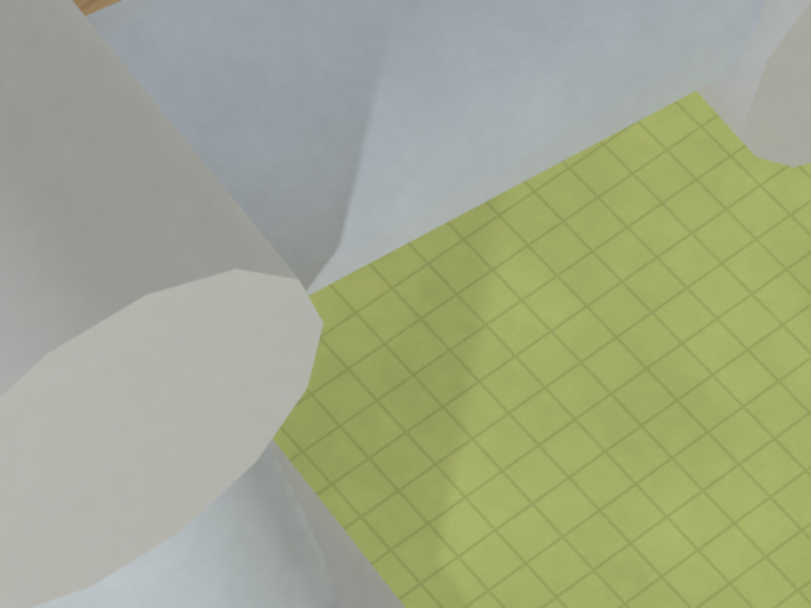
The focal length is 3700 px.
Input: Find the distance between pixel x=369, y=519 and the camera. Use meters.
Output: 1.25
Input: Find the distance between pixel x=776, y=269 and the camera. Use meters.
Output: 1.30
Input: Find the distance between pixel x=617, y=138 and the camera. Use meters.
Output: 1.32
Input: Find the distance between pixel x=263, y=252 and the camera. Use meters.
Output: 0.75
Input: Find the distance between pixel x=296, y=401 and the camera. Use meters.
Output: 0.80
Input: Find the distance between pixel x=610, y=143 and the camera. Use meters.
Output: 1.32
Input: the camera and pixel x=589, y=77 more than 0.4 m apart?
Output: yes
